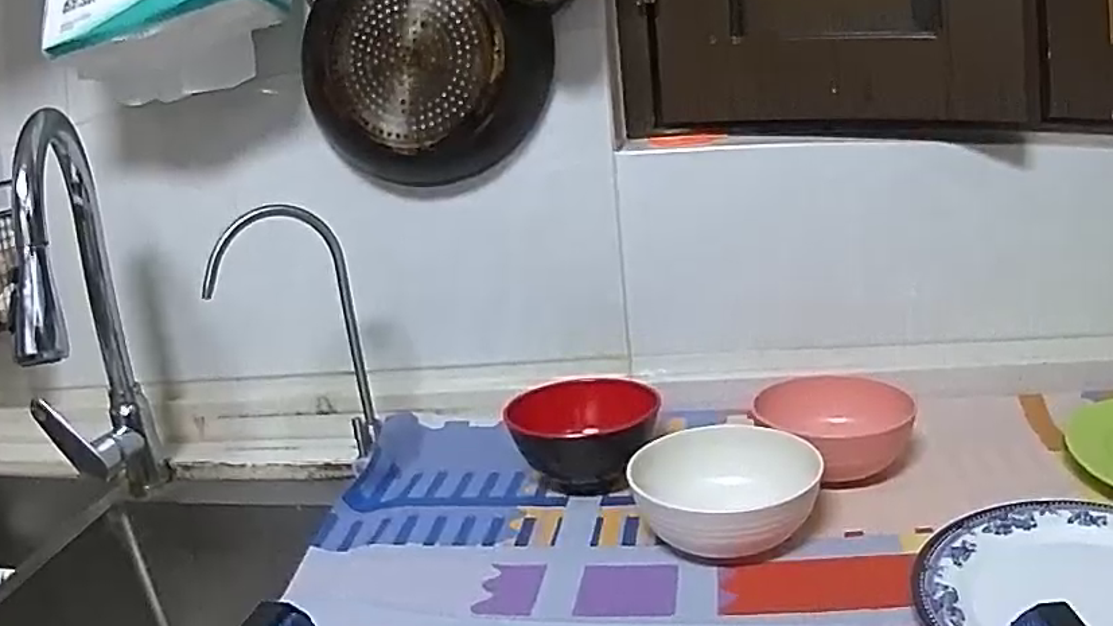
Could you tell me the width of the red bowl at <571, 444>? No need to be exact.
4 inches
How far away does the white bowl at <757, 475> sit from the point where this was shot? No need to be exact.
23 inches
Measure the straight-line distance from the white bowl at <757, 475> to the red bowl at <571, 444>. No need to be exact.
5 inches
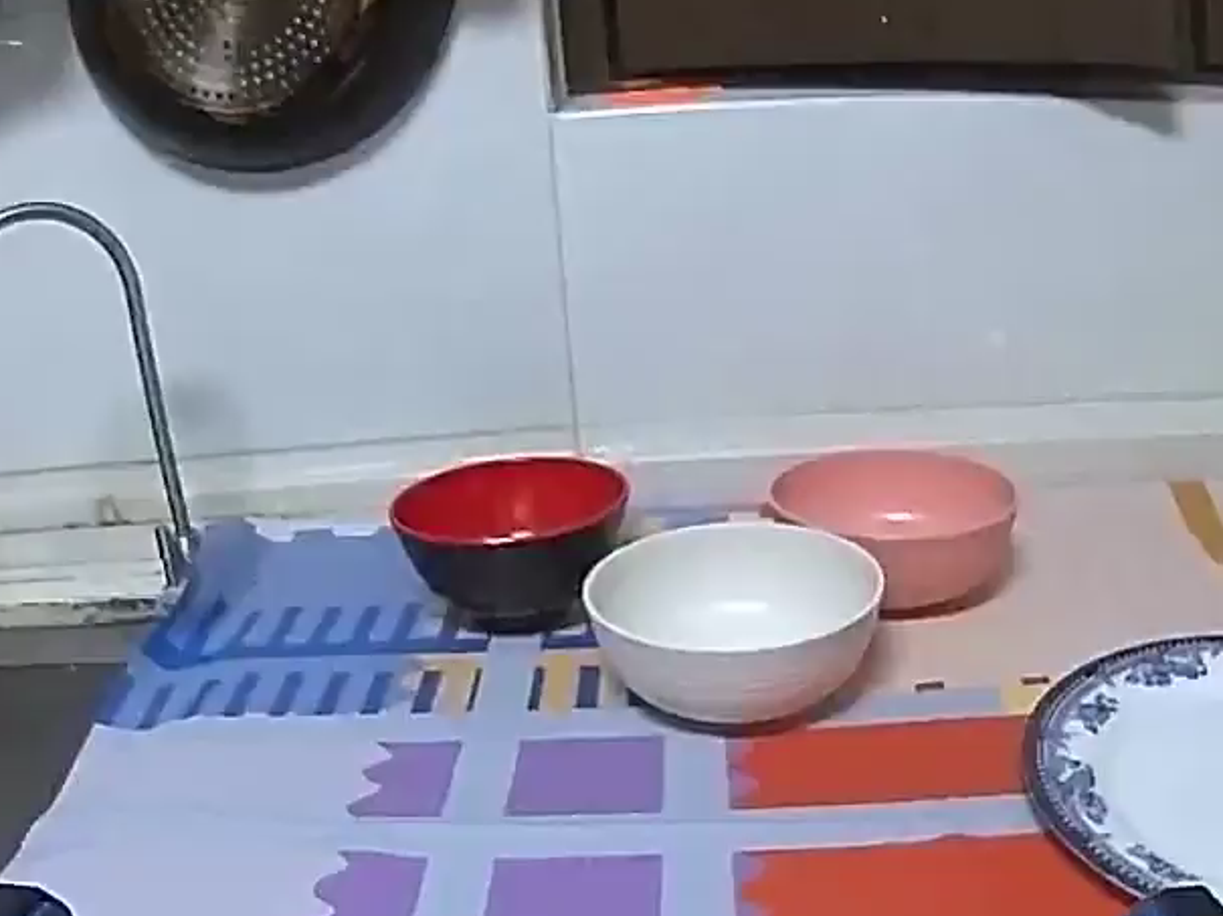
How far away does the pink bowl at <876, 486> sit from the point where this was shot? No need to be exact.
26 inches
Measure the straight-line distance from the red bowl at <494, 567> to the pink bowl at <876, 486>. No need to be exact.
9 inches
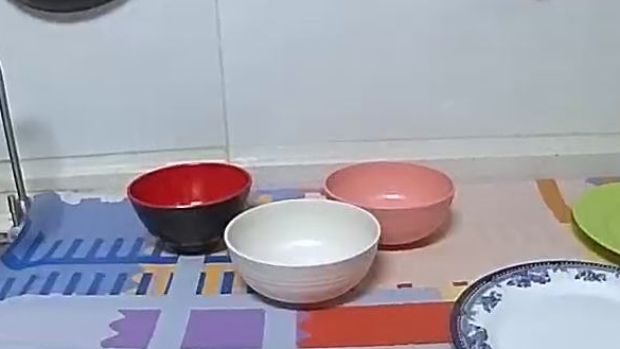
How far away does the white bowl at <291, 271> sit from the point where this was shot? No need to be exact.
19 inches
Measure the straight-line distance from the pink bowl at <368, 185> to the white bowl at <291, 271>. No need to be exact.
9 inches
